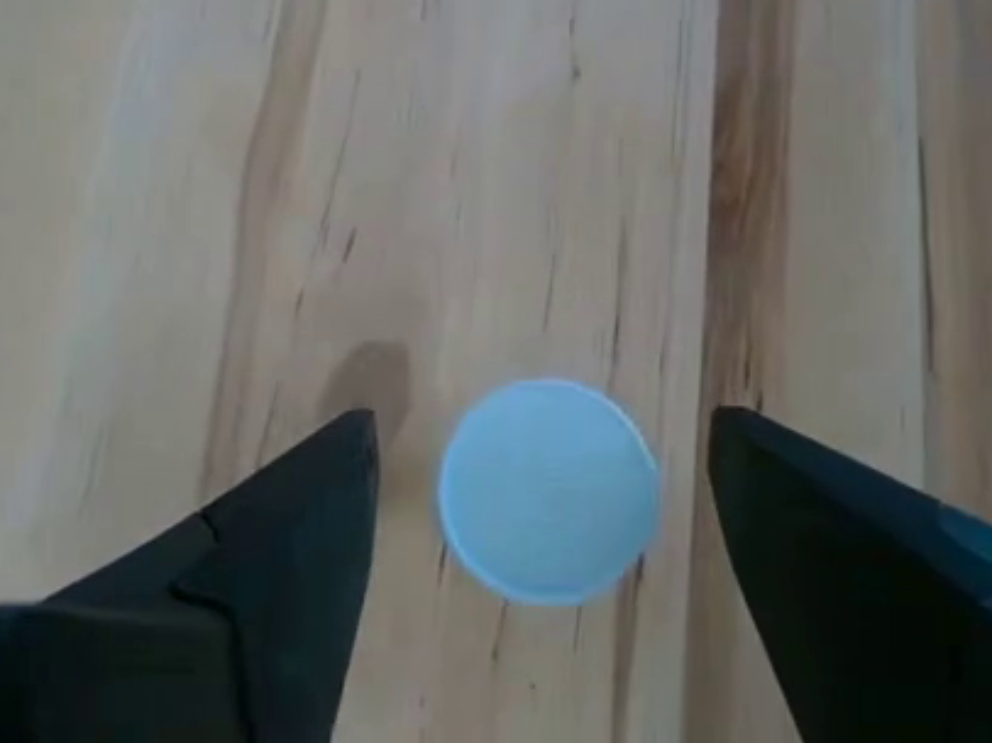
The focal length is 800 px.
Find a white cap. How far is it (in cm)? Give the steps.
Pixel: (550, 470)
Opposite edges: (467, 412), (624, 569)
Size in pixels = √((624 − 467)² + (569 − 412)²) = 222 px
Physical size ≈ 2.6 cm
Depth = focal length × physical size / size in pixels = 800 × 2.6 / 222 = 9.4 cm
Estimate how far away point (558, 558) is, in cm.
9.1
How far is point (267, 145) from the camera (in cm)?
16.7
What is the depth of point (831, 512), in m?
0.076
